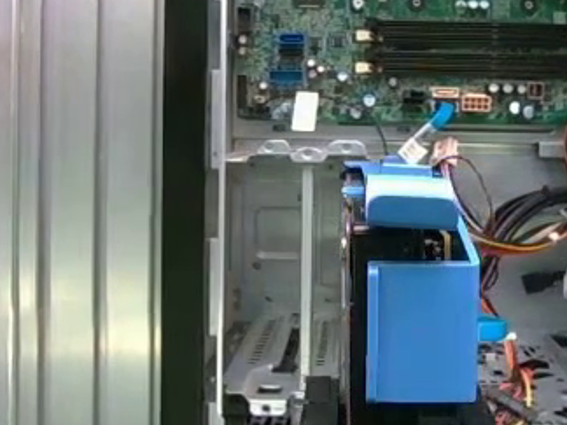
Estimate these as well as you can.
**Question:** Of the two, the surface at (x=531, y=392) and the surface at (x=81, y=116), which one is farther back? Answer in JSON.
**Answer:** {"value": "surface at (x=81, y=116)"}

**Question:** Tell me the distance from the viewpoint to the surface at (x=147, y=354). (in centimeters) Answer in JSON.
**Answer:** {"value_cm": 51.1}

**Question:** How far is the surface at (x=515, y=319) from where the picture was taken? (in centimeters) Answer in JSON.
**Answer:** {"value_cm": 47.7}

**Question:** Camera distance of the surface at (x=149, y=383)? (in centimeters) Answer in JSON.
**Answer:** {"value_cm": 51.4}

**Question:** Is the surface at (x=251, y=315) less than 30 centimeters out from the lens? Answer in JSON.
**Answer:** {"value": false}

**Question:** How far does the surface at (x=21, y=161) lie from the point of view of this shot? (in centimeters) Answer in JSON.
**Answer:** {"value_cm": 50.4}

